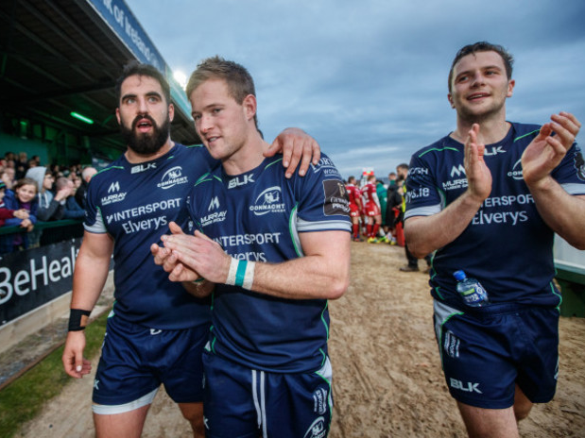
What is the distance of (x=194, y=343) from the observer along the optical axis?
213 centimetres

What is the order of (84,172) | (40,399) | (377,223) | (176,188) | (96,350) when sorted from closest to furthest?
(176,188)
(40,399)
(96,350)
(84,172)
(377,223)

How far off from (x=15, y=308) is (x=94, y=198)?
3321 mm

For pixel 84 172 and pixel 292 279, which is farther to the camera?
pixel 84 172

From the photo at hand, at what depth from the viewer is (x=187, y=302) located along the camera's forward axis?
7.03 ft

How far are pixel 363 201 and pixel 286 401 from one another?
12752 millimetres

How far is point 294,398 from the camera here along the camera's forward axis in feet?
5.23

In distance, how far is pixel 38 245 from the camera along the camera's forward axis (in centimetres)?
503

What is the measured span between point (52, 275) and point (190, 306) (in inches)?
167

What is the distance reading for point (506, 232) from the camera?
1814mm

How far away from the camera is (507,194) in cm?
183

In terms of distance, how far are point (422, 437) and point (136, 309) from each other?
2.53m

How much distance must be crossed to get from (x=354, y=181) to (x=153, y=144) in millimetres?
14192

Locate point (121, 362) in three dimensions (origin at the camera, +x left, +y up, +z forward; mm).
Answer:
(1066, -893, 2033)

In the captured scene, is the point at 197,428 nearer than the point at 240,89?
No

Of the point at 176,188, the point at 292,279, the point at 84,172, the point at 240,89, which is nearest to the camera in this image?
the point at 292,279

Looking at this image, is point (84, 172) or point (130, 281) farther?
point (84, 172)

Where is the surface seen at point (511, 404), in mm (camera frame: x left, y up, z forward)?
(-1167, -989, 1731)

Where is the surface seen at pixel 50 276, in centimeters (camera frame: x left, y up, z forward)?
(373, -88, 503)

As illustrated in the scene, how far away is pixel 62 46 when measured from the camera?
722cm

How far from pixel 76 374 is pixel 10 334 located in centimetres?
313

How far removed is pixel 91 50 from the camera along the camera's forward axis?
7.31m

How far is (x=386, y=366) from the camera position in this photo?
386cm
